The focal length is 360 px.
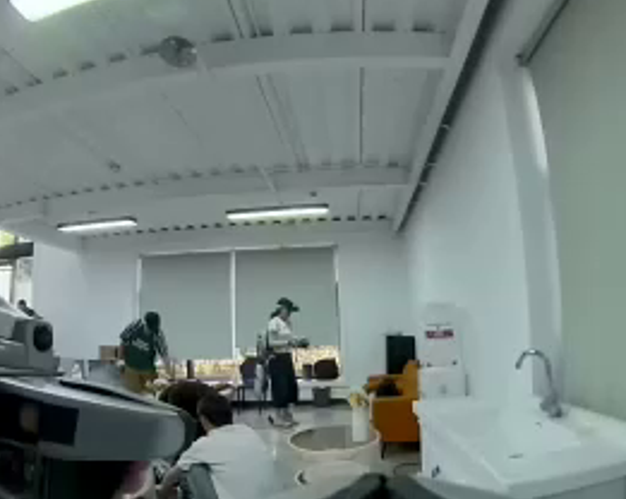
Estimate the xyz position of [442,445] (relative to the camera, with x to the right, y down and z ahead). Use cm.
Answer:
(46.6, 72.5, 116.2)

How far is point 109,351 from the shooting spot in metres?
5.482

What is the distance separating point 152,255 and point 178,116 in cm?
333.0

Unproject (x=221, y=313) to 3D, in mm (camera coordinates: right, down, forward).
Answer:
(-1426, 961, 5584)

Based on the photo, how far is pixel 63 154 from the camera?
3409 millimetres

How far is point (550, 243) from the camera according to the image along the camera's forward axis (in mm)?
1495

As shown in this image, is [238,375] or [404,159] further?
[238,375]

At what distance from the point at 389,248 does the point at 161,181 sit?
3.283 metres

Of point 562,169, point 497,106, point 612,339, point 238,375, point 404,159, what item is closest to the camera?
point 612,339

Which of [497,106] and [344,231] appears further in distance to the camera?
[344,231]

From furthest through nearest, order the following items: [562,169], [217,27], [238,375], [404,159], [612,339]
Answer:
[238,375] → [404,159] → [217,27] → [562,169] → [612,339]

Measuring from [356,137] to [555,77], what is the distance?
2129 mm

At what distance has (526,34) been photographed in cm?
161.9

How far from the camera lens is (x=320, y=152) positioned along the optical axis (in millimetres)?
3735

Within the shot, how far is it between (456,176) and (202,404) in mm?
2418

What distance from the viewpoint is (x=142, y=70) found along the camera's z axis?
7.266 ft

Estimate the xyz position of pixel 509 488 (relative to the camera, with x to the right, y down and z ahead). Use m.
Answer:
(0.416, 0.519, 0.609)

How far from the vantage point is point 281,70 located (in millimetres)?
2180

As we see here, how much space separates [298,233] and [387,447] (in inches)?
136.66

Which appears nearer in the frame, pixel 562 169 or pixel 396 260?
pixel 562 169

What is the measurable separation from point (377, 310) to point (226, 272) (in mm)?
2423

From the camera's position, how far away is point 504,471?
681 millimetres

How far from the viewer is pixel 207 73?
2.181 m
